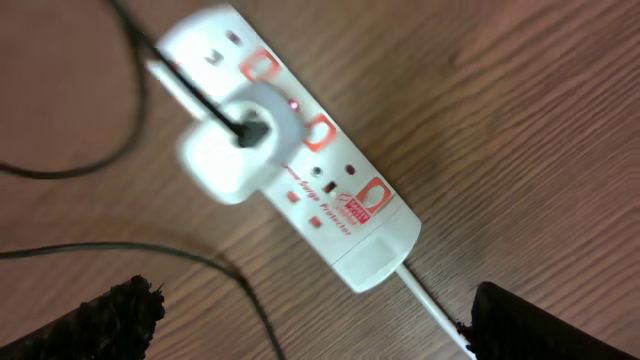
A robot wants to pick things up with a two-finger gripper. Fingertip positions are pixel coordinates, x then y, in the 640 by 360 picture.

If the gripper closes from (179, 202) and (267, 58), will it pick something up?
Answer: Yes

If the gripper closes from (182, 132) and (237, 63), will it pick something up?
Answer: Yes

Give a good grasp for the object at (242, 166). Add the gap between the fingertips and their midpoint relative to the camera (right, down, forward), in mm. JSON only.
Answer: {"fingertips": [[177, 195], [288, 81]], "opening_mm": 80, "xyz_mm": [-43, -19, 162]}

